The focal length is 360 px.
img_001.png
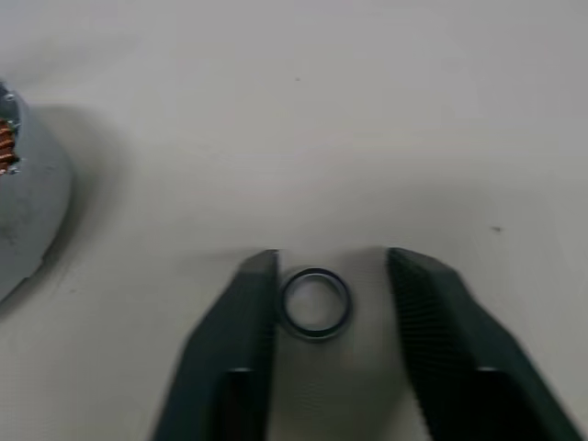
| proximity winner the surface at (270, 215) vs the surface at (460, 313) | the surface at (460, 313) |
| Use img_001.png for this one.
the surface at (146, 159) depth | 12.8 cm |
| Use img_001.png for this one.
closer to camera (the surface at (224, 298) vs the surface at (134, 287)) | the surface at (224, 298) |
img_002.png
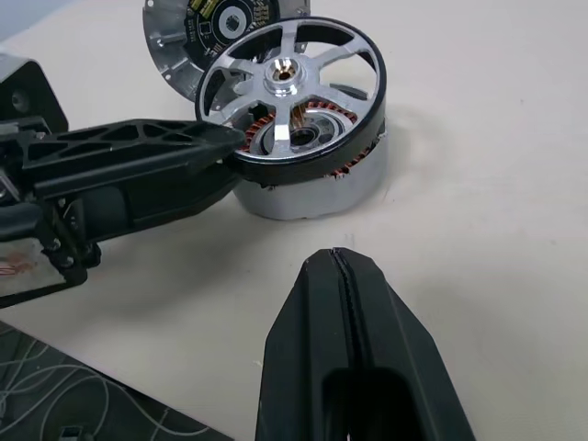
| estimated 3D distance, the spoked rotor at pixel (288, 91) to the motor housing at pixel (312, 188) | 4.5 cm |
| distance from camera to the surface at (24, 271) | 11.3 cm |
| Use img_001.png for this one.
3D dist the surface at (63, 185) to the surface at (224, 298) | 7.0 cm |
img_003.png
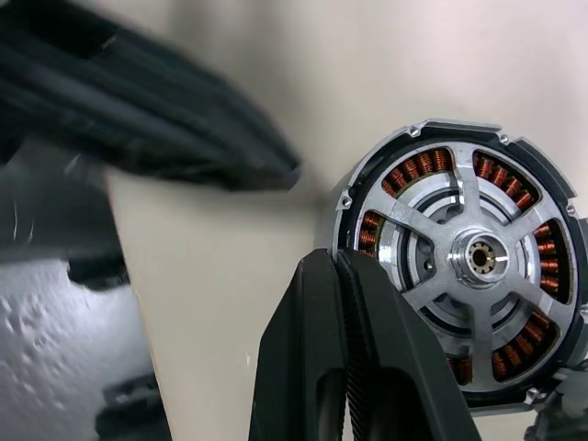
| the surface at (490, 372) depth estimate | 10.3 cm |
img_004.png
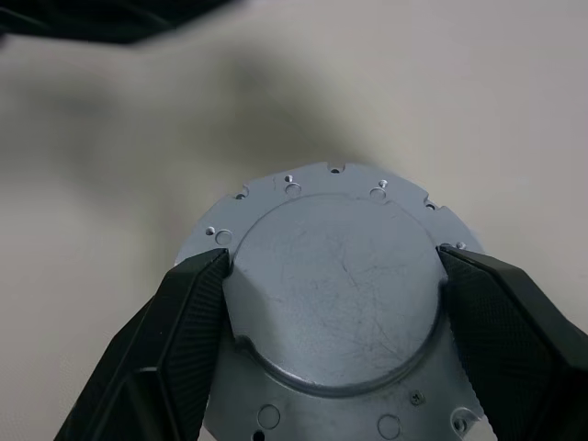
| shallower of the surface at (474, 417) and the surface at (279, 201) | the surface at (474, 417) |
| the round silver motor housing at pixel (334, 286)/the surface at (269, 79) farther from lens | the surface at (269, 79) |
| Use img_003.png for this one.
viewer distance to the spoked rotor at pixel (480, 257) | 10.5 cm |
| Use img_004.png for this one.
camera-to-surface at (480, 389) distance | 7.4 cm |
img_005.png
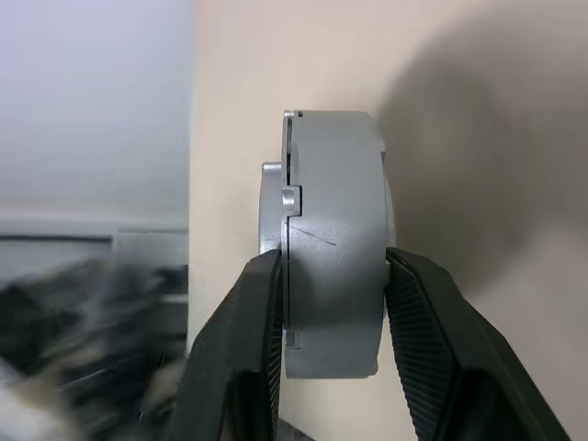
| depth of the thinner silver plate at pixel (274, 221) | 9.4 cm |
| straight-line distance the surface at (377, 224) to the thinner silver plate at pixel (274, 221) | 2.6 cm |
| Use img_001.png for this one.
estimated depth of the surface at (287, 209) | 11.3 cm |
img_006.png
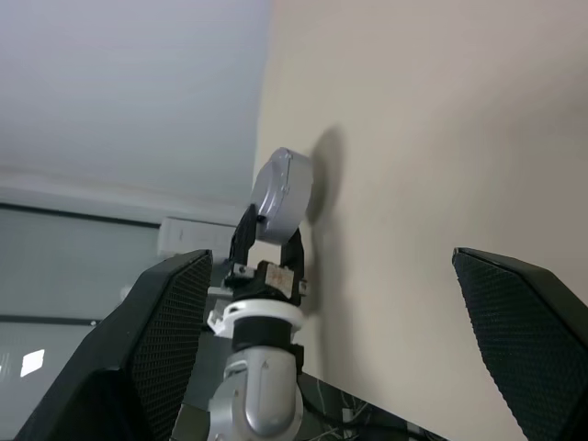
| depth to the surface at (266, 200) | 32.5 cm |
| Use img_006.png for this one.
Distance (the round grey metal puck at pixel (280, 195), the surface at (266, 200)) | 1.5 cm |
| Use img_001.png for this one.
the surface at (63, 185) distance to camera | 10.7 cm |
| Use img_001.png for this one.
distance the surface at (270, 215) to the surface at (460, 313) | 6.2 cm |
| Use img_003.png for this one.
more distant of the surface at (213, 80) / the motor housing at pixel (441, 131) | the motor housing at pixel (441, 131) |
